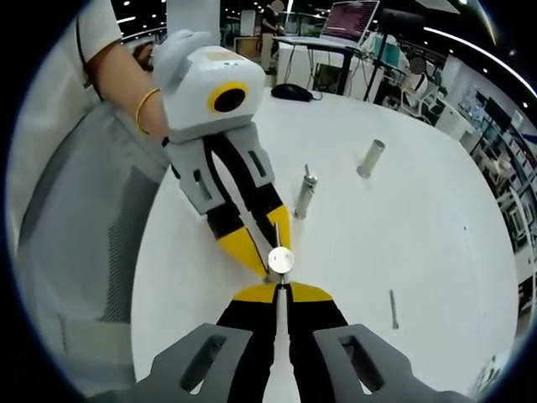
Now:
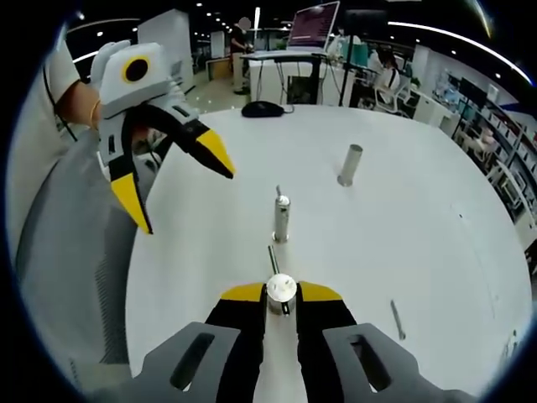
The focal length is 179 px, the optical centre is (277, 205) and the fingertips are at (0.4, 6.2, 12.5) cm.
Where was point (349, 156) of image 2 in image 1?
[371, 150]
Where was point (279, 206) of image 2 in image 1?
[307, 183]
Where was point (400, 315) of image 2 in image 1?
[396, 306]
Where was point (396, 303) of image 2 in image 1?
[394, 293]
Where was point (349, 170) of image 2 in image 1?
[369, 163]
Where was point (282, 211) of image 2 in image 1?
[308, 188]
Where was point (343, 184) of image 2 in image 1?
[362, 175]
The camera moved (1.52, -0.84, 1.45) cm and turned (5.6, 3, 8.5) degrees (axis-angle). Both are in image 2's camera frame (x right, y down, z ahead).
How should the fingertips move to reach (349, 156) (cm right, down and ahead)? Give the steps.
In image 1: (371, 150)
Lens distortion: too large to triangulate
Depth ≈ 22.6 cm
Right of the camera ≈ 10.0 cm
Down from the camera ≈ -6.6 cm
From the fingertips = (right, down, depth) − fingertips = (10.0, -6.6, 22.6) − (0.4, 6.2, 12.5) = (9.6, -12.8, 10.1) cm
Would closing now pinch that exact spot? no
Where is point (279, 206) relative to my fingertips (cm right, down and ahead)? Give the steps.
In image 1: (307, 183)
Lens distortion: small
Without the rotation = (307, 183) rotated by (-5.6, -3, -8.5) degrees = (295, 197)
Disparity in x = 295 − 279 = 16 px
Pixels from centre = 295 − 277 = 18 px
Depth = (focal length × move right − pixels from centre × move ahead) ÷ disparity = (179 × 1.52 − 18 × 1.45) ÷ 16 = (272.08 − 26.1) ÷ 16 = 245.98 ÷ 16 = 15.4 cm
Right of the camera = (x − centre x) × depth ÷ focal length = (279 − 277) × 15.4 ÷ 179 = 0.2 cm
Down from the camera = (y − centre y) × depth ÷ focal length = (206 − 205) × 15.4 ÷ 179 = 0.1 cm
From the fingertips = (right, down, depth) − fingertips = (0.2, 0.1, 15.4) − (0.4, 6.2, 12.5) = (-0.2, -6.1, 2.9) cm
Would closing now pinch that exact spot? no
